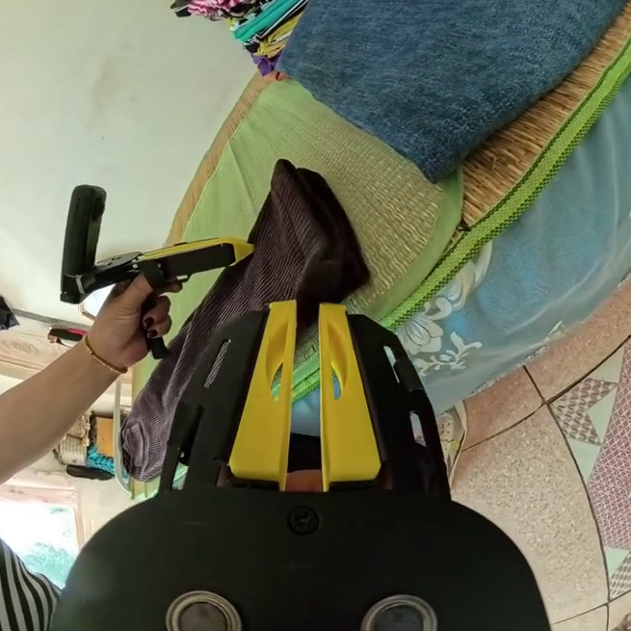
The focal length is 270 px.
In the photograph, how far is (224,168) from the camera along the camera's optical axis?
2.113 feet

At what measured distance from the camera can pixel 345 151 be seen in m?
0.277

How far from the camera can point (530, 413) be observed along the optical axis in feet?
1.753

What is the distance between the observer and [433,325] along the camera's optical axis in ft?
0.609

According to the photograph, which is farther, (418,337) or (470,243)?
(418,337)

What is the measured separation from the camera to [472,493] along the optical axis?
57.8 centimetres

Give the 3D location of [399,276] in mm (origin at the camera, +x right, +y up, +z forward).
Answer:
(61, 29, 190)

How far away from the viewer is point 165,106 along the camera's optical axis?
2.364ft

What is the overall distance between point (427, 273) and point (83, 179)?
1318mm

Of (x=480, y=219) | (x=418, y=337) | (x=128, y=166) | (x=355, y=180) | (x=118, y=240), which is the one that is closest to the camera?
(x=480, y=219)

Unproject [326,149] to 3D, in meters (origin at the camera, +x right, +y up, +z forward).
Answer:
(0.015, 0.212, 0.308)

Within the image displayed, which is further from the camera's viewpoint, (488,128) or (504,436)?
(504,436)

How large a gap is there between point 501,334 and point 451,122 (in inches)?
6.45

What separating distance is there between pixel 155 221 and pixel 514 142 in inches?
51.01

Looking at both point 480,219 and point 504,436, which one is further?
point 504,436

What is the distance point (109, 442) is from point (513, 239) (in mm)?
3002

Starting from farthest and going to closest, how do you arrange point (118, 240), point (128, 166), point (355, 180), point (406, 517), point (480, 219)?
1. point (118, 240)
2. point (128, 166)
3. point (355, 180)
4. point (480, 219)
5. point (406, 517)

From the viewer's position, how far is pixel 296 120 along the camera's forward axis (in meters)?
0.398

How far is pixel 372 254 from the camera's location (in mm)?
216

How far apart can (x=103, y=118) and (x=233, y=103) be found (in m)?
0.514

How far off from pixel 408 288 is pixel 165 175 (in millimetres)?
1158

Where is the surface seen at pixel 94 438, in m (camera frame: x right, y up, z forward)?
(-2.051, -1.164, 1.839)

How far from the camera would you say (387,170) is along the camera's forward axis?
0.222 m
